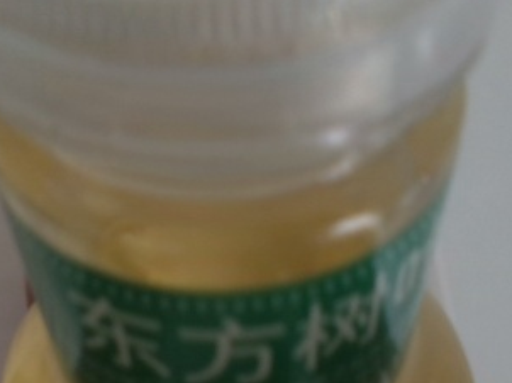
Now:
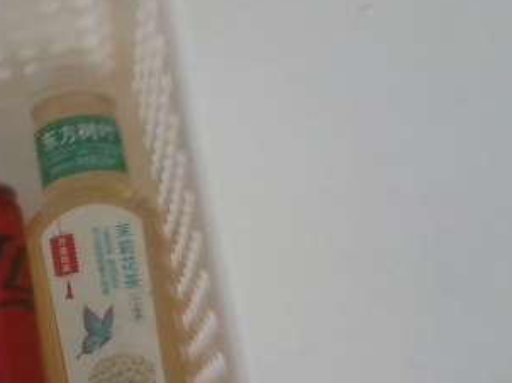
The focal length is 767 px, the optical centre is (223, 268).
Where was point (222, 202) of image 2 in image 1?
hidden
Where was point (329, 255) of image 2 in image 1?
[505, 280]
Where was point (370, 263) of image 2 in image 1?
out of view
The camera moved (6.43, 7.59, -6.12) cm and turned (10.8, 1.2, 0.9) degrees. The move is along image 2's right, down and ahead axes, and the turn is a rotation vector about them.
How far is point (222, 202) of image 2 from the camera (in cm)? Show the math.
Same point in image 1: hidden, so can't triangulate
Depth ≈ 41.0 cm
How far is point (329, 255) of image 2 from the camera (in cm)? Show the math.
Same point in image 1: (505, 280)
Lens distortion: small
With the camera's turn undone = (505, 280) rotated by (-10.8, -1.2, -0.9) degrees = (494, 422)
Parallax in y = 422 − 255 = 167 px
Pixels from centre = 422 − 268 = 154 px
Depth = (focal length × move down − pixels from centre × move ahead) / parallax = (767 × 7.59 − 154 × (-6.12)) / 167 = (5821.53 − (-942.48)) / 167 = 6764.01 / 167 = 40.5 cm
